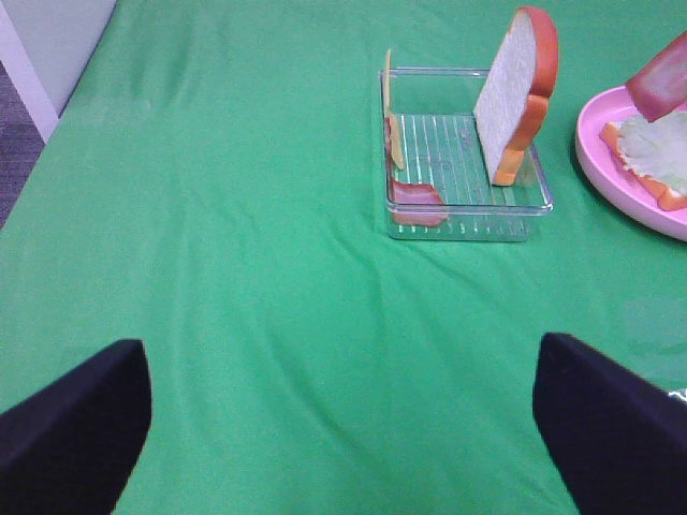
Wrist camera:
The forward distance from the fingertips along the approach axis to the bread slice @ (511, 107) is 36.8 cm.
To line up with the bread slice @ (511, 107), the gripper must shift right.
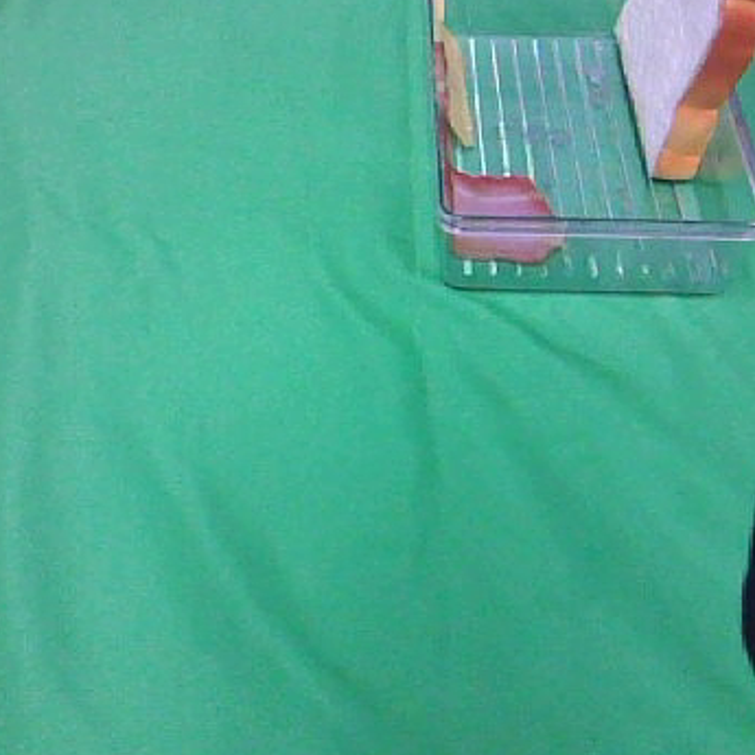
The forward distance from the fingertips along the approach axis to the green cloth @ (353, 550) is 22.3 cm.
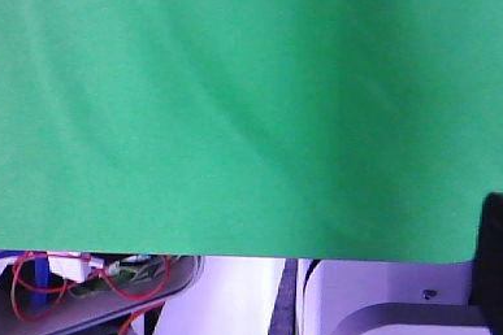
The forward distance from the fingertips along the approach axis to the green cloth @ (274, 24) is 21.0 cm.
